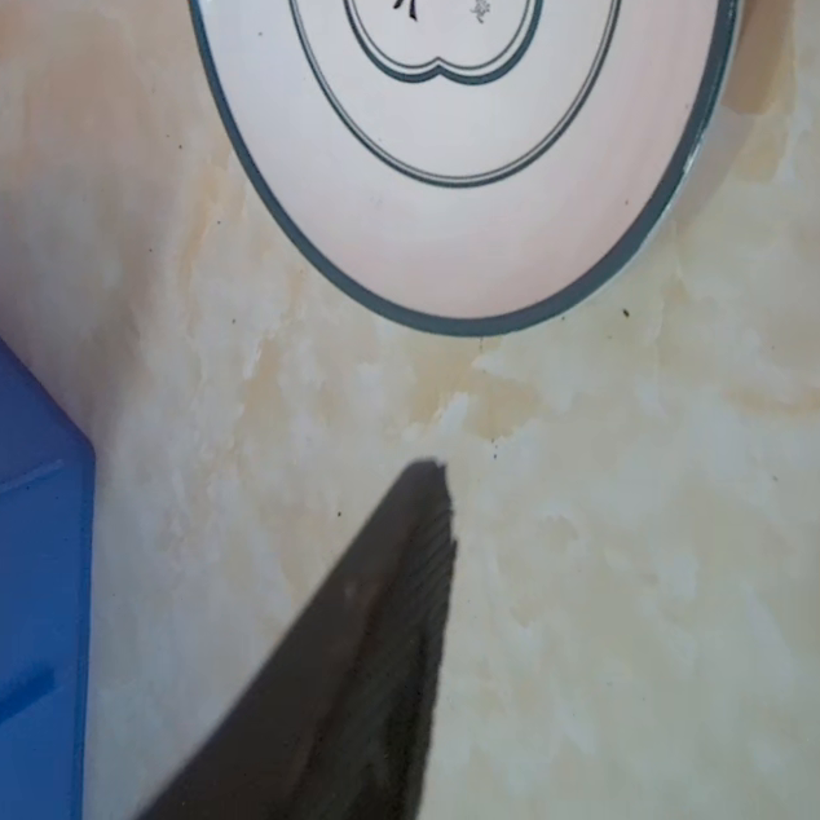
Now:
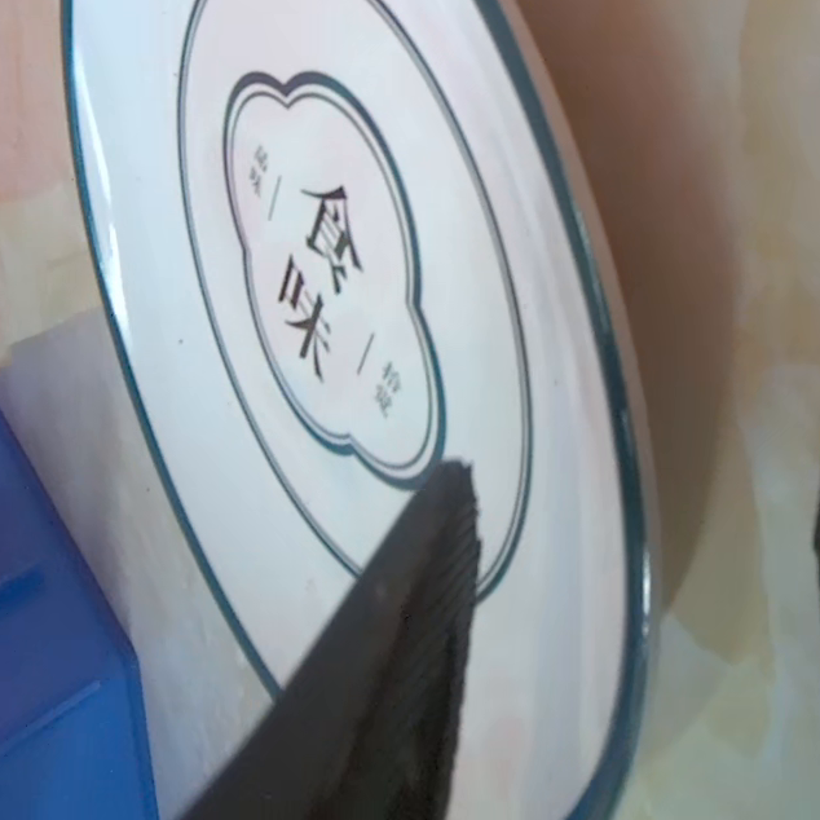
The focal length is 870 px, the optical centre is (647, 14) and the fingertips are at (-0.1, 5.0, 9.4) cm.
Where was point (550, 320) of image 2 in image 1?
out of view
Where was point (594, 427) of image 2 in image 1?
out of view
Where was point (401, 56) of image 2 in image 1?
out of view
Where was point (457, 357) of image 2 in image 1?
out of view
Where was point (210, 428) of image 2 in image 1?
[281, 97]
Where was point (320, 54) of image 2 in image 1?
out of view
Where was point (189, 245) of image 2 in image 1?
out of view
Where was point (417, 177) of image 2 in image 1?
out of view
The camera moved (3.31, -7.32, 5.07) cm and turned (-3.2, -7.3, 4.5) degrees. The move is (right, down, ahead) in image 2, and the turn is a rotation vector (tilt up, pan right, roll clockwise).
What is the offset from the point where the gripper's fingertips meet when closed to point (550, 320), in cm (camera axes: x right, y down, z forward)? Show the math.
Same point in image 1: out of view, so can't triangulate
Estimated depth ≈ 11.2 cm
Right of the camera ≈ -1.3 cm
Down from the camera ≈ 3.7 cm
From the fingertips = (right, down, depth) − fingertips = (-1.3, 3.7, 11.2) − (-0.1, 5.0, 9.4) = (-1.2, -1.3, 1.8) cm
Would closing now pinch that exact spot? no
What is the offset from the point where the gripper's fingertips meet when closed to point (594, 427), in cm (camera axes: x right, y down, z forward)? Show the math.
Same point in image 1: out of view, so can't triangulate
Estimated depth ≈ 9.4 cm
Right of the camera ≈ -0.6 cm
Down from the camera ≈ 4.2 cm
From the fingertips = (right, down, depth) − fingertips = (-0.6, 4.2, 9.4) − (-0.1, 5.0, 9.4) = (-0.5, -0.8, 0.0) cm
Would closing now pinch that exact spot? yes
